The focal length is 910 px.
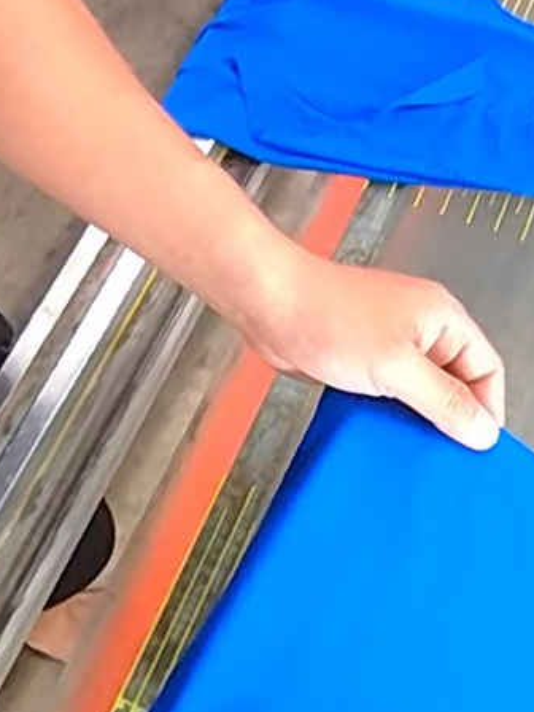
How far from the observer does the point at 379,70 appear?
68.0 centimetres

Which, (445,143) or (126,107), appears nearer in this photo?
(126,107)

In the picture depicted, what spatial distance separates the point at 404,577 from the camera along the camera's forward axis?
43.3 centimetres

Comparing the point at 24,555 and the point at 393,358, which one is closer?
the point at 393,358

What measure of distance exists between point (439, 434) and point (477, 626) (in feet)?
0.301

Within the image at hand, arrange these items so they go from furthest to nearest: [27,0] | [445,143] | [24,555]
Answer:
1. [445,143]
2. [24,555]
3. [27,0]

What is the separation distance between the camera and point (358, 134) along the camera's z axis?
0.675 metres

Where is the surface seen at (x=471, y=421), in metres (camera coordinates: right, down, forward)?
(0.096, 0.031, 0.431)

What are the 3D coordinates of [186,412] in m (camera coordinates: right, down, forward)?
(-0.124, 0.085, 1.446)

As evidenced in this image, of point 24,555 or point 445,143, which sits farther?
point 445,143

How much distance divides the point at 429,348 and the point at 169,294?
0.842 feet

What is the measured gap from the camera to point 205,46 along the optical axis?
0.678m

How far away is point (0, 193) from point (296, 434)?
1.179m

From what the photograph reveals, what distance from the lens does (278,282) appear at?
420mm

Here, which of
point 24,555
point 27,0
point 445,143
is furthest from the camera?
point 445,143

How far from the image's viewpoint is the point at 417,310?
432 mm

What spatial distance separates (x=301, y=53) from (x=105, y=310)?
9.80 inches

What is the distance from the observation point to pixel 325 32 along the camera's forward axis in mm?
683

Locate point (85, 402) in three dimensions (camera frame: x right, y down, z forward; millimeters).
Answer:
(-120, 30, 614)

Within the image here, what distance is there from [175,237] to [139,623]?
87.5 centimetres

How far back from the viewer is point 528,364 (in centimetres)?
58.9

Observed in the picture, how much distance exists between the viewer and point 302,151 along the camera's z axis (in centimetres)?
67.4

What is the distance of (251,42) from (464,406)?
378 millimetres
